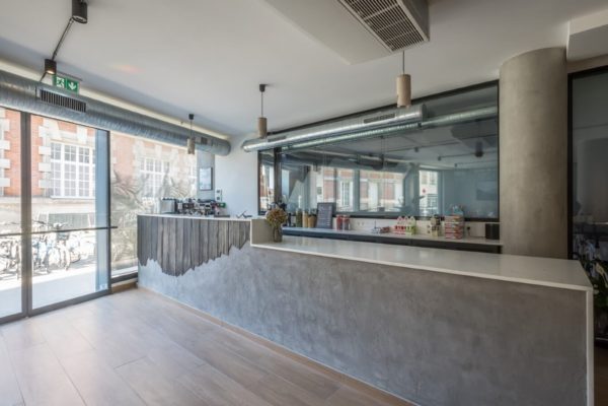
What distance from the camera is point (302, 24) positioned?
1.88 metres

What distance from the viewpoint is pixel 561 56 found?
2.48m

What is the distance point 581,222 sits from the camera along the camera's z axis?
9.11 ft

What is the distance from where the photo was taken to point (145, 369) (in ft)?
7.69

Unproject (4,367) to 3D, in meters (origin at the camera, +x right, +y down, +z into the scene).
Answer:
(-2.51, 1.38, 2.37)

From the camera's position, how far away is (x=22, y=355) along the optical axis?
2559 millimetres

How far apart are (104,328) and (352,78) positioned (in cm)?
387

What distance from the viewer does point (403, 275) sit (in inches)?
75.9

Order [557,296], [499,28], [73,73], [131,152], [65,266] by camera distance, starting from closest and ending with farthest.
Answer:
[557,296] < [499,28] < [73,73] < [65,266] < [131,152]

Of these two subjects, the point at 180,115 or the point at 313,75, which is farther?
the point at 180,115

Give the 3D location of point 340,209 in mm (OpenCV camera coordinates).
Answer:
(597, 106, 4559)

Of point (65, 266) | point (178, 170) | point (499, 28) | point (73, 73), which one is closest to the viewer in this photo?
point (499, 28)

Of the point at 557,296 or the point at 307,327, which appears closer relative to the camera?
the point at 557,296

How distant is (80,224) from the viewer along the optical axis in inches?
157

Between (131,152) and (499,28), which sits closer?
(499,28)

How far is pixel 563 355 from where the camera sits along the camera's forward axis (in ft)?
4.67

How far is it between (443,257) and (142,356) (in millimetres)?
2706

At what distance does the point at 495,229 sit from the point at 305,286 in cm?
224

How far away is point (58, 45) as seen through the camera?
240 cm

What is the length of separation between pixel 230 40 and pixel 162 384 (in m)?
2.78

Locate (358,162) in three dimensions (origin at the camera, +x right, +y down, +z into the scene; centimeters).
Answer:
(85, -63, 442)

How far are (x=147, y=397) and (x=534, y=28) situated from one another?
4.01 m

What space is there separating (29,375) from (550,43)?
5114 mm
